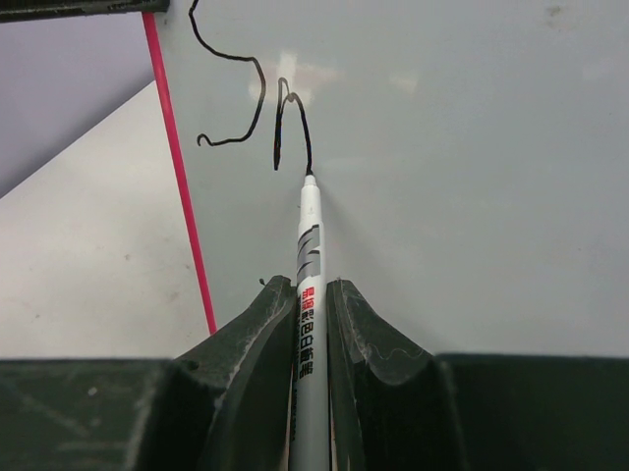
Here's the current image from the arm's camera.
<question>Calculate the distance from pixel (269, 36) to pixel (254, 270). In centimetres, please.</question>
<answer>About 11.3cm, straight-line.</answer>
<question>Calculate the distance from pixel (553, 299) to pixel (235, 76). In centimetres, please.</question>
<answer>About 16.2cm, straight-line.</answer>
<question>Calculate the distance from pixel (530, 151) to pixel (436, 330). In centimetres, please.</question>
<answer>About 9.4cm, straight-line.</answer>
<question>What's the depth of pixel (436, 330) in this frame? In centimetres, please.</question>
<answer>I'd estimate 20.4cm.</answer>
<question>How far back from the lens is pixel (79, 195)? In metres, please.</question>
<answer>Depth: 0.493m.</answer>
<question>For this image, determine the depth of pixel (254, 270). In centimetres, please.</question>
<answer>Approximately 22.4cm.</answer>
